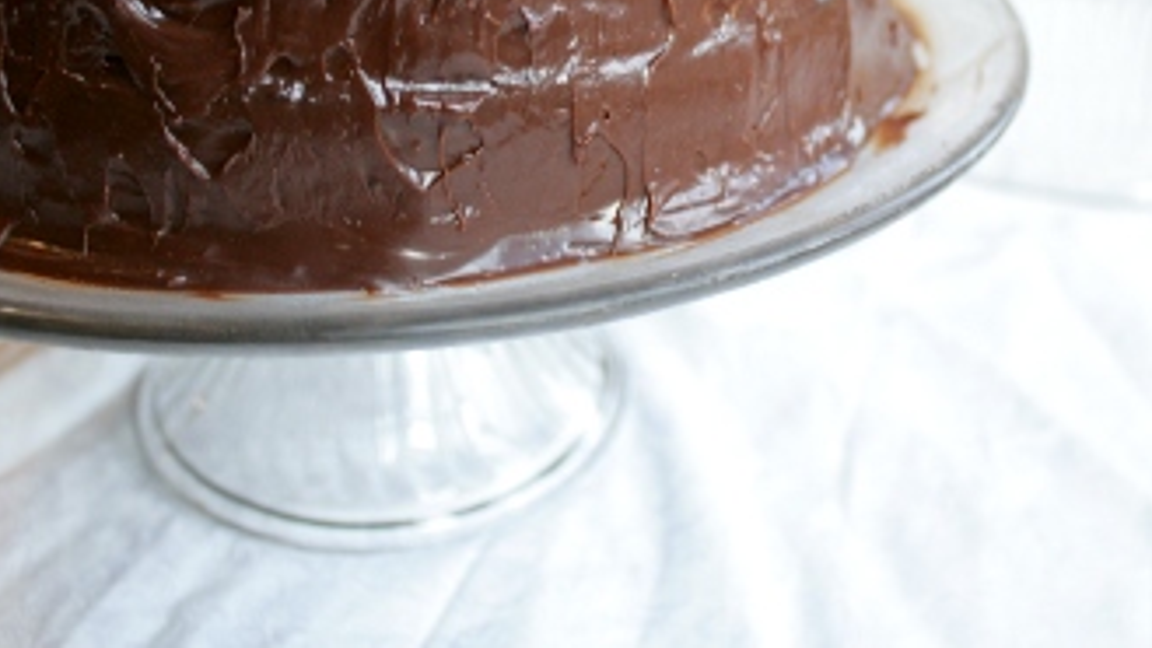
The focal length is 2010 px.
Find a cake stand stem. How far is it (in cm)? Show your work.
Pixel: (379, 436)
Edges: (145, 450), (614, 415)
Span in the image = √((614 - 145)² + (450 - 415)²) = 470 px
Physical span ≈ 13.9 cm
Depth = focal length × physical span / span in the image = 2010 × 13.9 / 470 = 59.4 cm
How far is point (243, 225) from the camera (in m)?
0.53
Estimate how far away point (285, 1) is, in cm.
51.8
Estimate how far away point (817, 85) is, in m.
0.59
